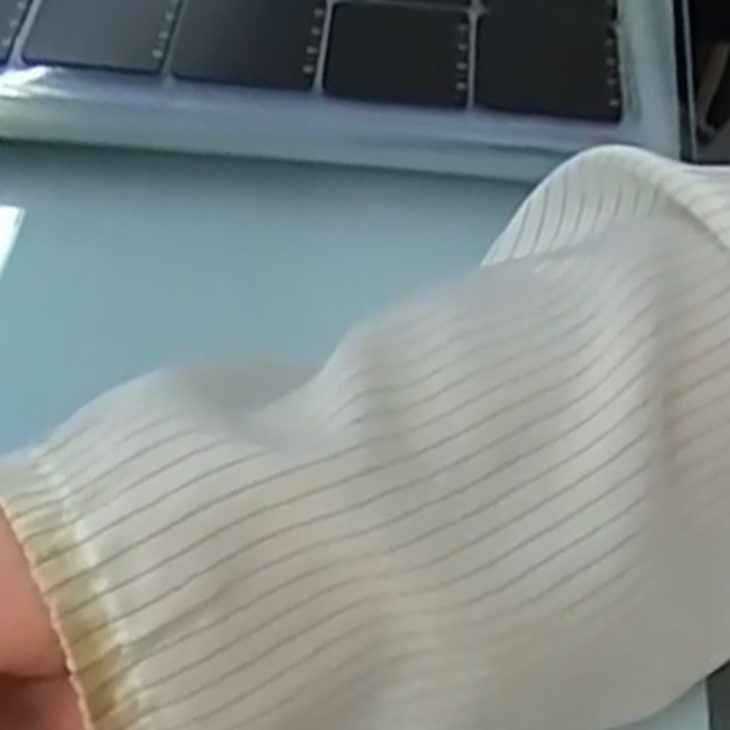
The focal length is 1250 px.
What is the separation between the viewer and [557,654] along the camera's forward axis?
0.275 m

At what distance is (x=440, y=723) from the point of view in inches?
10.61

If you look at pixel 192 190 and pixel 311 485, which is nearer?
pixel 311 485

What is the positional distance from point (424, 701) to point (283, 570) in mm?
48

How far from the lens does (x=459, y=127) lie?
42.2cm

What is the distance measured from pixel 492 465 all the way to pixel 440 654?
0.138ft

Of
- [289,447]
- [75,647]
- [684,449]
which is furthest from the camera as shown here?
[684,449]

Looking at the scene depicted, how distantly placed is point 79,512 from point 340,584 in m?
0.054

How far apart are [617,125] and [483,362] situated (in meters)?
0.167

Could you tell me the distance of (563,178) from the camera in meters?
0.389

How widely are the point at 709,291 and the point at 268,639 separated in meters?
0.146

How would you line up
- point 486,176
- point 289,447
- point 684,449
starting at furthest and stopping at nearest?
point 486,176 > point 684,449 > point 289,447

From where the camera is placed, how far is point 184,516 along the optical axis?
0.771 ft

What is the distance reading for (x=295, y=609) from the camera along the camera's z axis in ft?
0.800

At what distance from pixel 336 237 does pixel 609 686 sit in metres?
0.211

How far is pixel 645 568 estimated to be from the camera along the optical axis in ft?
0.922

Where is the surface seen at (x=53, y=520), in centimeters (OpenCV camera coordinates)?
(-5.9, 2.9, 23.1)

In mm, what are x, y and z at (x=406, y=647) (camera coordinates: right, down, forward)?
(9, 58, 258)

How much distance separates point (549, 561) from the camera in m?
0.268

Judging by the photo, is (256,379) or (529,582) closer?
(529,582)

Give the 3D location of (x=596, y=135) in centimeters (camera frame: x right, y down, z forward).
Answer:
(7.6, -7.6, 42.7)

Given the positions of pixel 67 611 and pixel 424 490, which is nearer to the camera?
pixel 67 611

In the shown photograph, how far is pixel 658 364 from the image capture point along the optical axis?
11.76 inches
